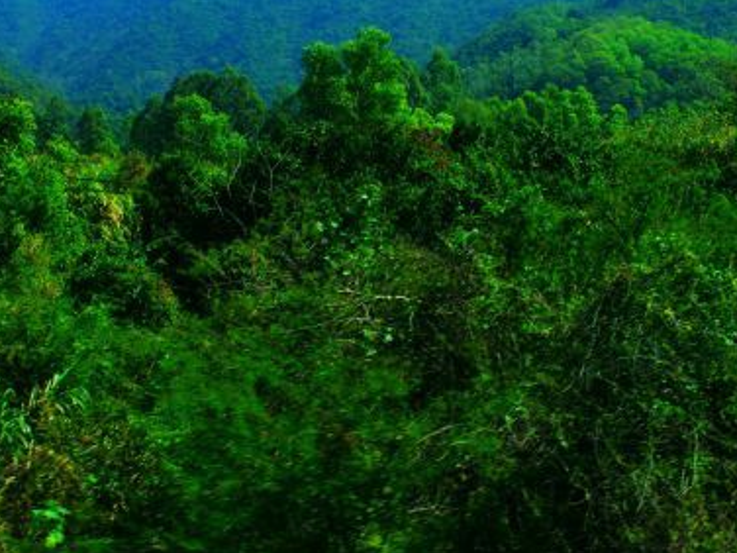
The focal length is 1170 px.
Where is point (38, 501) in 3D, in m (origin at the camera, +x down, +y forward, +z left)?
(1.70, 9.06, 2.52)

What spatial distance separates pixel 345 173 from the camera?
16.3 metres

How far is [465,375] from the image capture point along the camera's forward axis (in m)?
8.19

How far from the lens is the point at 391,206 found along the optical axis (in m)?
13.3

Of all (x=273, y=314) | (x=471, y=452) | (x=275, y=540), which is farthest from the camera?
(x=273, y=314)

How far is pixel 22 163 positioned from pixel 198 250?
9.88 meters

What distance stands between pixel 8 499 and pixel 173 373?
194cm

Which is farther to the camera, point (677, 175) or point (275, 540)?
point (677, 175)

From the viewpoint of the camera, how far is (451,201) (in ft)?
43.3

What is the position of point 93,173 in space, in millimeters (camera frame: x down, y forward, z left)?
(-2793, 31355, 7420)

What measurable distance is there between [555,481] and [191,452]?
8.31ft

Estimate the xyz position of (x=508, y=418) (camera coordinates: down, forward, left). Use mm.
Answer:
(868, 7306, -864)

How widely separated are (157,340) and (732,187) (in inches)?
317

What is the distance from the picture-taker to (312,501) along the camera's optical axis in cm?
560

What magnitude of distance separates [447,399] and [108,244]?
1161 centimetres

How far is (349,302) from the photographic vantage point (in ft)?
27.8

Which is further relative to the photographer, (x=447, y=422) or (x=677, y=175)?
(x=677, y=175)

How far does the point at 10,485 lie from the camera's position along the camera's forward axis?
30.0ft

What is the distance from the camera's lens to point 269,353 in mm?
6832

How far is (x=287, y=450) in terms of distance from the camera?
5.74 meters

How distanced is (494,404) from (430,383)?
0.92 meters

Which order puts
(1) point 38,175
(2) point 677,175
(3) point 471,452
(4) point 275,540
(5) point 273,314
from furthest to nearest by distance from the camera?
(1) point 38,175
(2) point 677,175
(5) point 273,314
(3) point 471,452
(4) point 275,540
